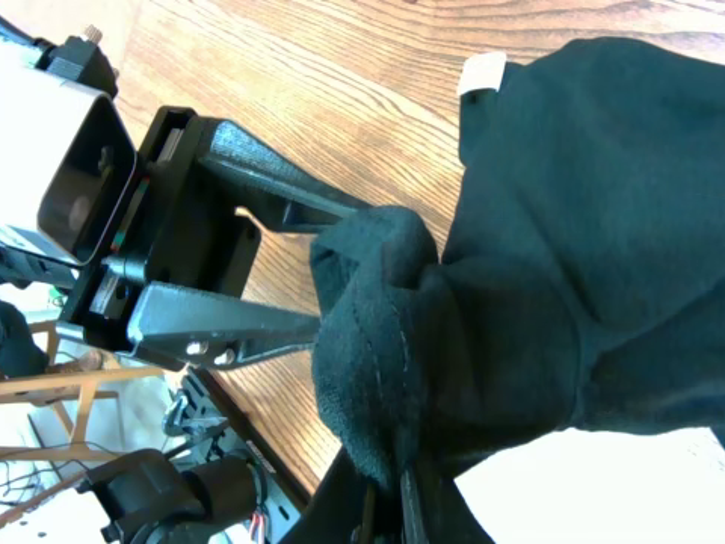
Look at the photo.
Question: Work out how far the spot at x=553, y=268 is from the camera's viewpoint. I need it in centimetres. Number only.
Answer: 25.9

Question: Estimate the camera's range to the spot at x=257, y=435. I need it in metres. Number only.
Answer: 0.514

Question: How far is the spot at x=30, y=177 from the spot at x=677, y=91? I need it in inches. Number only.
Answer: 12.5

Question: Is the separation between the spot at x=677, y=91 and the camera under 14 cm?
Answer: no

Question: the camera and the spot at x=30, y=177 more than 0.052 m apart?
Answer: yes

